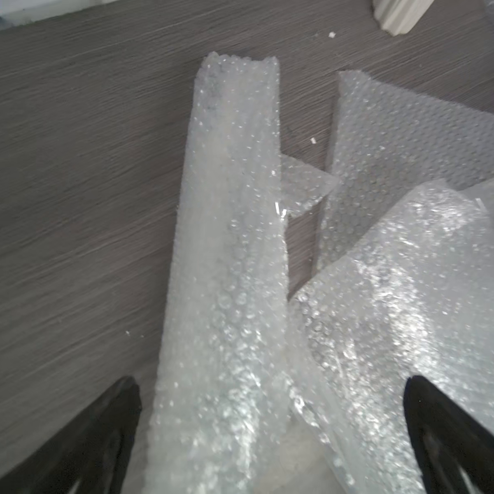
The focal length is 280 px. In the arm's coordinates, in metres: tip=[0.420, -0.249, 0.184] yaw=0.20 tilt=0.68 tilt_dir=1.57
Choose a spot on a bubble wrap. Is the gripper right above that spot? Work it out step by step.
Bubble wrap: pixel (220, 405)
Spot straight below the gripper: (246, 350)
Gap right in the picture ≈ -0.016 m
Gap up in the picture ≈ -0.026 m
Picture right, in the arm's axes = (cos(yaw), sin(yaw)) = (cos(0.20), sin(0.20)) = (0.980, 0.199)
Picture up, in the arm's axes = (-sin(yaw), cos(yaw)) = (-0.199, 0.980)
Move = gap right * picture right + gap up * picture up = -0.016 * (0.980, 0.199) + (-0.026) * (-0.199, 0.980) = (-0.011, -0.029) m
New position = tip + move = (0.420, -0.249) + (-0.011, -0.029) = (0.409, -0.278) m
Length of the move = sqrt((-0.011)^2 + (-0.029)^2) = 0.031 m
Lined up (within 0.02 m)? 0.031 >= 0.02, so no
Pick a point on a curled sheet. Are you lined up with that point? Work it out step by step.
Curled sheet: pixel (307, 182)
Spot straight below the gripper: (246, 350)
Gap right in the picture ≈ 0.050 m
Gap up in the picture ≈ 0.117 m
Picture right, in the arm's axes = (cos(yaw), sin(yaw)) = (cos(0.20), sin(0.20)) = (0.980, 0.199)
Picture up, in the arm's axes = (-sin(yaw), cos(yaw)) = (-0.199, 0.980)
Move = gap right * picture right + gap up * picture up = 0.050 * (0.980, 0.199) + 0.117 * (-0.199, 0.980) = (0.026, 0.125) m
New position = tip + move = (0.420, -0.249) + (0.026, 0.125) = (0.446, -0.124) m
Length of the move = sqrt(0.026^2 + 0.125^2) = 0.128 m
Lined up (within 0.02 m)? 0.128 >= 0.02, so no
